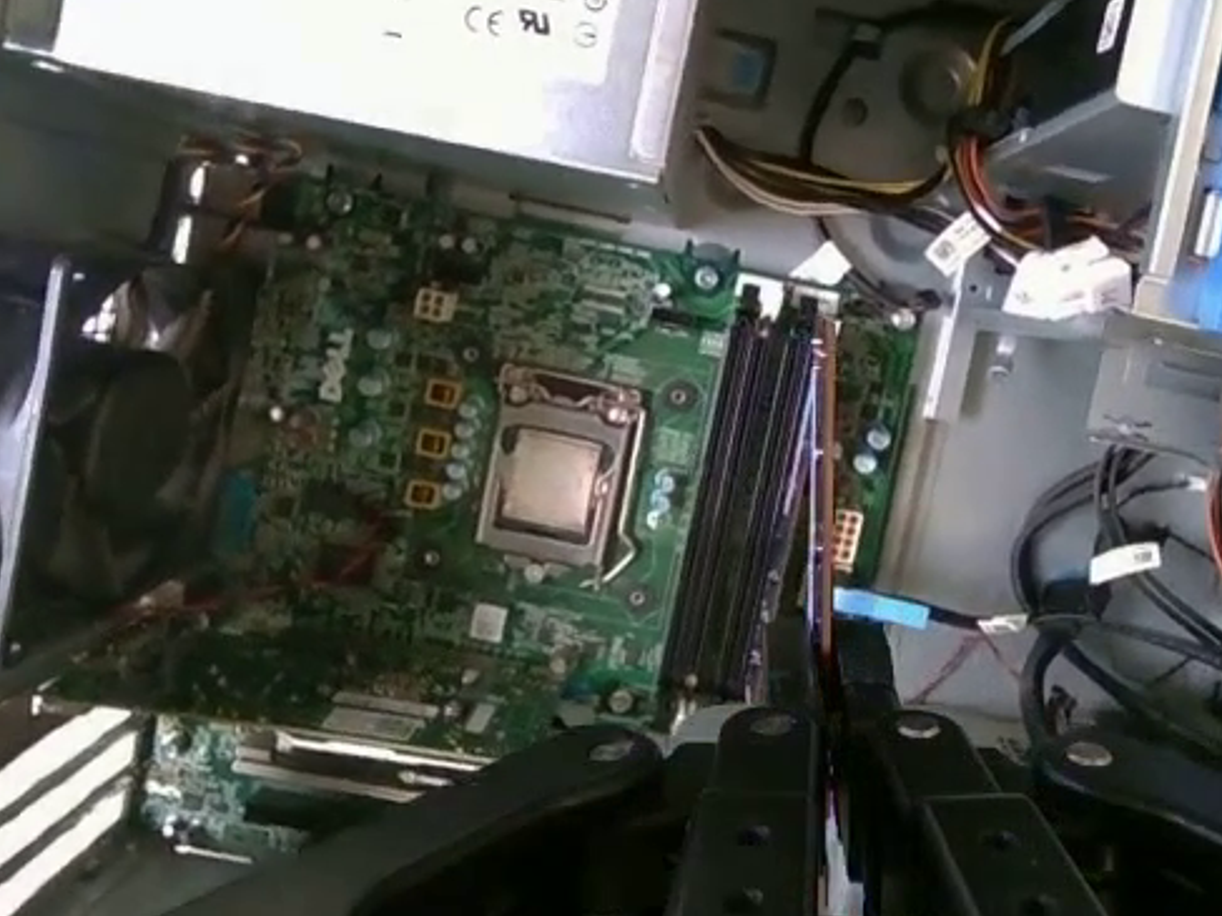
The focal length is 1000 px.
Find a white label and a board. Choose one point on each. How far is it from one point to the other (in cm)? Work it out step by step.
White label: at (962, 237), depth ≈ 33.2 cm
Board: at (400, 596), depth ≈ 35.9 cm
Difference across the image ≈ 23.5 cm
Depth difference = 35.9 − 33.2 = 2.7 cm
Total distance = √(difference across the image² + depth difference²) = √(23.5² + 2.7²) = 23.7 cm
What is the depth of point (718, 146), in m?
0.340
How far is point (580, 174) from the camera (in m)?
0.218
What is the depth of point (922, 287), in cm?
36.8
